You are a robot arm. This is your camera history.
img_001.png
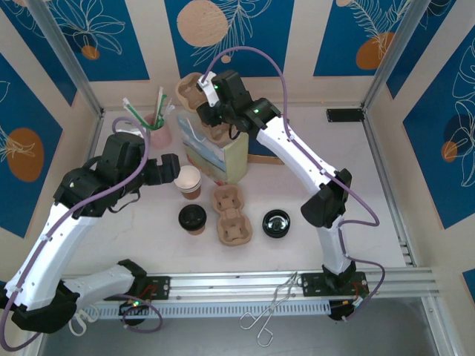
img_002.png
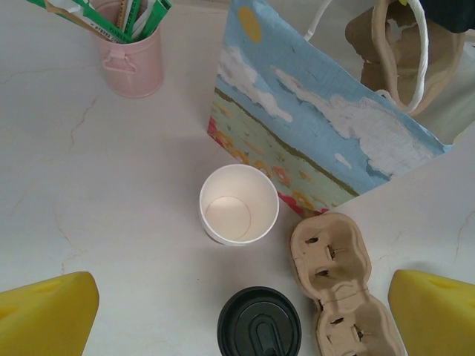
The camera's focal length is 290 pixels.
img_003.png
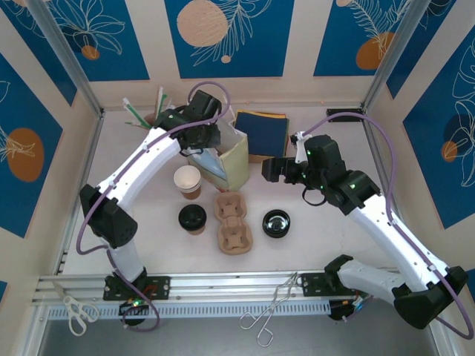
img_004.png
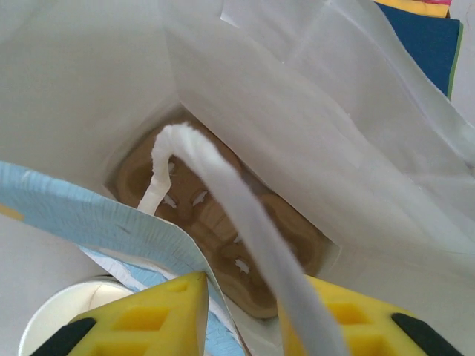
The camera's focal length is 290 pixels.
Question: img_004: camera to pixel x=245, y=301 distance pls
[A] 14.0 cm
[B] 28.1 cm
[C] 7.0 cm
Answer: [B]

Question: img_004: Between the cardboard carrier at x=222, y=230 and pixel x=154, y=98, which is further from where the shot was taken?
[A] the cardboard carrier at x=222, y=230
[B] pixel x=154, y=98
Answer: [A]

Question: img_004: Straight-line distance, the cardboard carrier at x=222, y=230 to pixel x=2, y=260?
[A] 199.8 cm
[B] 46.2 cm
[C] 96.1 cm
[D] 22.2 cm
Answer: [D]

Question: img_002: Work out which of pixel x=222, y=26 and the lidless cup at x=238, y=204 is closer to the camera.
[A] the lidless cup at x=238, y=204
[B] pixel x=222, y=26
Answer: [A]

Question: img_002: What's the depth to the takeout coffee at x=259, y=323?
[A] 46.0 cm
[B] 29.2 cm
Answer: [B]

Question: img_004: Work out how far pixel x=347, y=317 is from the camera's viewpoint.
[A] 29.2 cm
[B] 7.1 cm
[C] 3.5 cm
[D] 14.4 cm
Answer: [B]

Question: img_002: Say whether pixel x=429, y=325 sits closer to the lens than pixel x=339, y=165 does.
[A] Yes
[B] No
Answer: [A]

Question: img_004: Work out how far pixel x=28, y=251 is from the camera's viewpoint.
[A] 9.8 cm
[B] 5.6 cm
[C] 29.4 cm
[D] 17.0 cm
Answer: [C]

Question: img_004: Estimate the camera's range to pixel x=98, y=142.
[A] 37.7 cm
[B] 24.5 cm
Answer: [B]

